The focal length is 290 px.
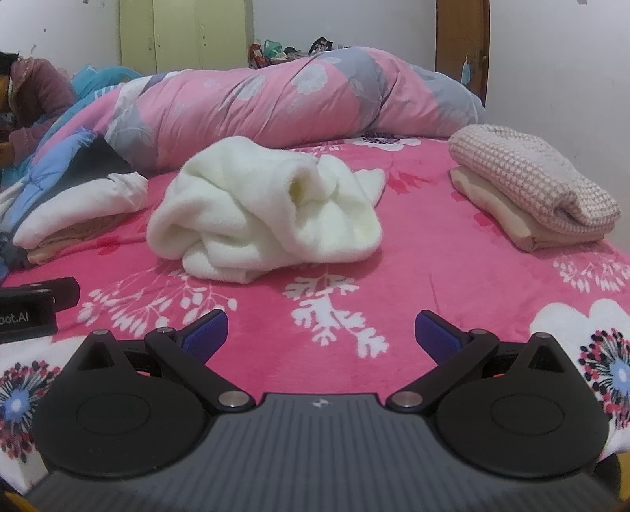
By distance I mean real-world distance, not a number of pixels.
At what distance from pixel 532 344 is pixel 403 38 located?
2748mm

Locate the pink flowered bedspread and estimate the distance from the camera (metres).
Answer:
(425,268), 0.324 metres

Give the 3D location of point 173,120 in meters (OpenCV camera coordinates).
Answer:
(-0.329, -0.279, 0.550)

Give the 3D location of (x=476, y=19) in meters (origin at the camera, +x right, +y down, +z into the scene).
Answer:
(1.042, -1.536, 1.327)

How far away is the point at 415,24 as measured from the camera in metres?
1.92

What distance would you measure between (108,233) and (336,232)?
0.41 meters

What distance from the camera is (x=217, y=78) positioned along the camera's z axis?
60.9 cm

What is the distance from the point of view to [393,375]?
0.21 m

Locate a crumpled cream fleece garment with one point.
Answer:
[268,213]

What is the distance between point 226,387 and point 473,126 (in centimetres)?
61.3

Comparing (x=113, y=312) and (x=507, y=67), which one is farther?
(x=507, y=67)

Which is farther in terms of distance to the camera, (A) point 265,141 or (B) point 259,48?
(B) point 259,48

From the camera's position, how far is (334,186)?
32.5 cm

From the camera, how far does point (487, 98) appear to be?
5.144 feet

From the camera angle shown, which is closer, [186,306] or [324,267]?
[186,306]

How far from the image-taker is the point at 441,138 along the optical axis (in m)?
0.83

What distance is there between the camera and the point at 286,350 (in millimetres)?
231

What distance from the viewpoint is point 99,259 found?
0.35 m

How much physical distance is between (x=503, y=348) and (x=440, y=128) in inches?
34.54
